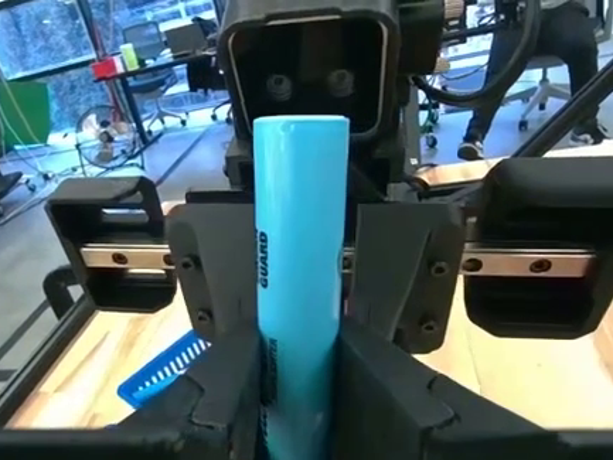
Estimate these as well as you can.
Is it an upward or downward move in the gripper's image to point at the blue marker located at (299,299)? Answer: up
